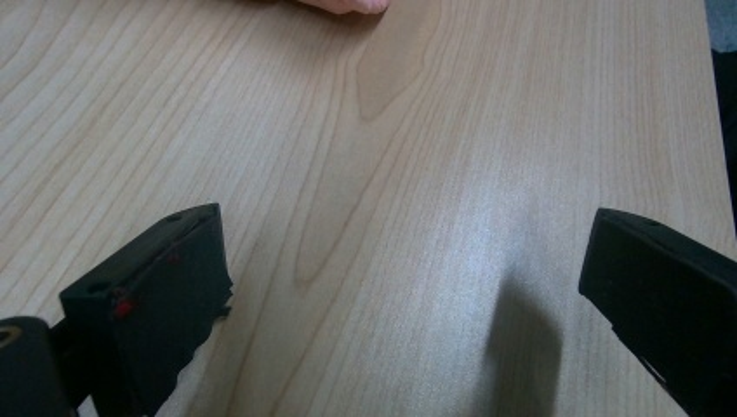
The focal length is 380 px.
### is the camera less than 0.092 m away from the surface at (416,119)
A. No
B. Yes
A

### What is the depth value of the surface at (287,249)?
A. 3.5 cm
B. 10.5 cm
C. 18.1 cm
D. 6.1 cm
B

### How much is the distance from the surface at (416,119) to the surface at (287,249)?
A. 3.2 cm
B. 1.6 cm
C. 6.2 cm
C

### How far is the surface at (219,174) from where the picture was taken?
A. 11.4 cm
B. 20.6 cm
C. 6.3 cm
A

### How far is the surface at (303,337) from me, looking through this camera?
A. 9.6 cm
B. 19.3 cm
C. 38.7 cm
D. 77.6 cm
A

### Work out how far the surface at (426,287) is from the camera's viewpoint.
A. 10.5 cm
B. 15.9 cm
A

